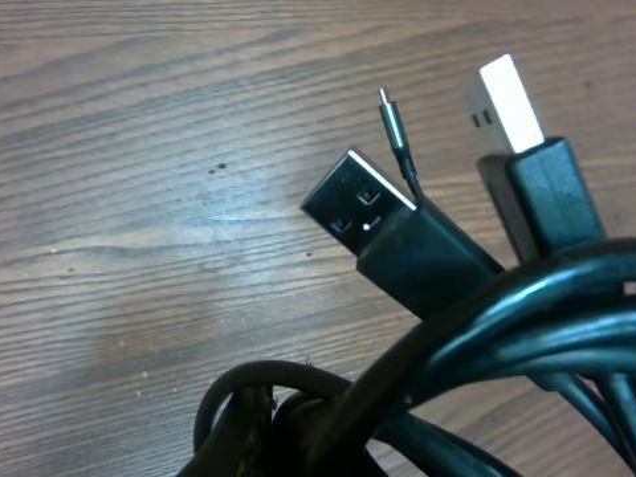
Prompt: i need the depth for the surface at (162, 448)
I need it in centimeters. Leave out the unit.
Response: 24

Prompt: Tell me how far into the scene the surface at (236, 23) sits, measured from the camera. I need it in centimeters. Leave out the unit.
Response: 28

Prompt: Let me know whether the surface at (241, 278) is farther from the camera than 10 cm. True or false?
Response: true

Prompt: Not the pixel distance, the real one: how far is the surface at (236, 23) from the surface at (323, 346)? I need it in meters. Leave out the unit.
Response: 0.22

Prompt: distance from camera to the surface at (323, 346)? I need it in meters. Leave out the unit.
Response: 0.28

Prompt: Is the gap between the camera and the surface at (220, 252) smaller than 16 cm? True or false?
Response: false

